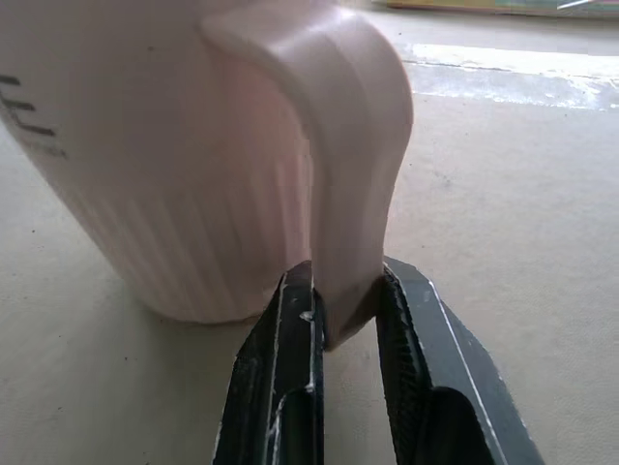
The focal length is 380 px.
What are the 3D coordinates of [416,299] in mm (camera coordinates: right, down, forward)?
(21, 12, 70)

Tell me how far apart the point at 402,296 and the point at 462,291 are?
5.9 cm

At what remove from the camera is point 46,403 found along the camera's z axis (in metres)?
0.099

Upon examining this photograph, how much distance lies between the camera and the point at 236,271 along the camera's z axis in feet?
0.316

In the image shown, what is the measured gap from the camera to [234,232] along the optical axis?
3.53 inches

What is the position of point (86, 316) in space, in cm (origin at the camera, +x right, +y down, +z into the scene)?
(-6.8, 2.6, 11.8)

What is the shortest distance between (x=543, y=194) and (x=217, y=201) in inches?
5.40

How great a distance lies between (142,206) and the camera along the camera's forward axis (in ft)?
0.265

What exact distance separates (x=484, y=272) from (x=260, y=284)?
7.6cm

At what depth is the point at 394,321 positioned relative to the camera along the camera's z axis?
0.232ft

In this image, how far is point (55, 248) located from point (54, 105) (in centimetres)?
8.9

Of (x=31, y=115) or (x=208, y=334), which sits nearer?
(x=31, y=115)

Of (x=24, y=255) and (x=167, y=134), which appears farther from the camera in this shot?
(x=24, y=255)

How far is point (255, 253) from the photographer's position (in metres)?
0.095

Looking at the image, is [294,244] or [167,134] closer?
[167,134]

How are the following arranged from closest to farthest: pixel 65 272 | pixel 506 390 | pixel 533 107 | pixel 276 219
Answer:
pixel 506 390 < pixel 276 219 < pixel 65 272 < pixel 533 107

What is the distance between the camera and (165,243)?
0.089 metres

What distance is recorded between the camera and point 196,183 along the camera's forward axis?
78 millimetres

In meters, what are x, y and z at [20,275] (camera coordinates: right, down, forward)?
(-0.096, 0.015, 0.129)

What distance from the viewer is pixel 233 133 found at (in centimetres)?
7.4

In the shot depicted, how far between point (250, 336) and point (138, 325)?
0.064 meters

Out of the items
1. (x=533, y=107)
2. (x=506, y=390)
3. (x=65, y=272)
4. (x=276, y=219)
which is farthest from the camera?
(x=533, y=107)
